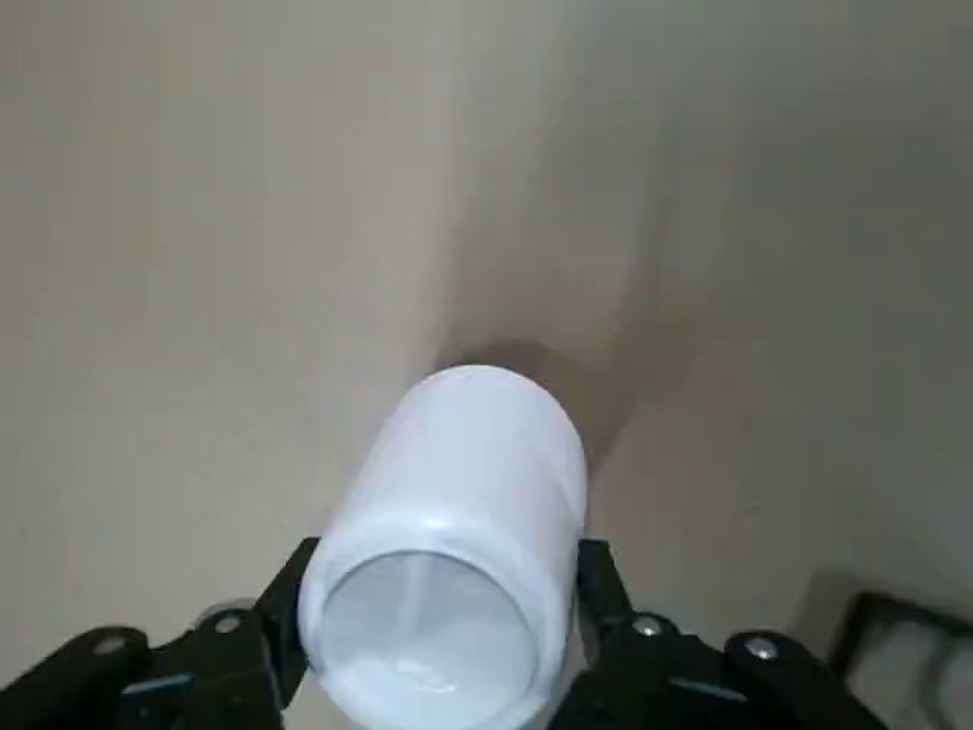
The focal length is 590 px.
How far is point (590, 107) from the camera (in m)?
0.205
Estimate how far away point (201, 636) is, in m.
0.102
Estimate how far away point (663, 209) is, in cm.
20.5
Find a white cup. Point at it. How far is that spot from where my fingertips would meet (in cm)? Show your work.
Where the fingertips would meet: at (457, 565), depth ≈ 15.6 cm
White cup: at (434, 607), depth ≈ 11.9 cm
Ahead = object depth − fingertip depth = 11.9 − 15.6 = -3.7 cm
Right of the fingertips ≈ -0.3 cm
Down from the fingertips ≈ -0.3 cm
Total distance = √(ahead² + right² + down²) = √((-3.7)² + (-0.3)² + (-0.3)²) = 3.7 cm
